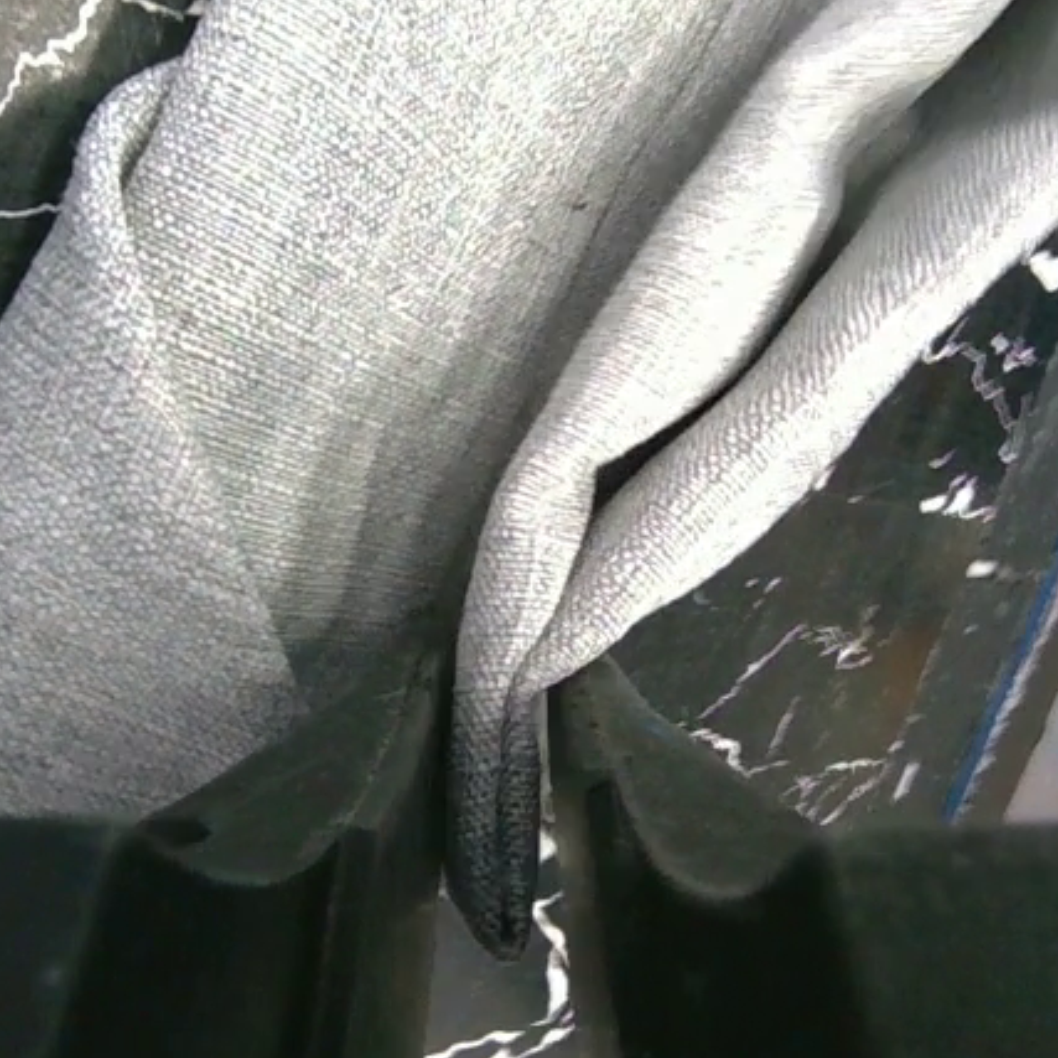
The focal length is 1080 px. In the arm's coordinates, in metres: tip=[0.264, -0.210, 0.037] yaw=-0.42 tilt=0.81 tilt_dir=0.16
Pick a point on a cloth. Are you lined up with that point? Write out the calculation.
Cloth: pixel (462, 236)
Going straight down, the gripper lands at: (451, 604)
Offset right in the picture: about 0.003 m
Offset up in the picture: about 0.053 m
Picture right, in the arm's axes = (cos(yaw), sin(yaw)) = (cos(-0.42), sin(-0.42)) = (0.913, -0.408)
Picture up, in the arm's axes = (-sin(yaw), cos(yaw)) = (0.408, 0.913)
Move = offset right * picture right + offset up * picture up = 0.003 * (0.913, -0.408) + 0.053 * (0.408, 0.913) = (0.024, 0.047) m
Goal = tip + move = (0.264, -0.210) + (0.024, 0.047) = (0.288, -0.163) m
Length of the move = sqrt(0.024^2 + 0.047^2) = 0.053 m
Lined up (within 0.02 m)? 0.053 >= 0.02, so no
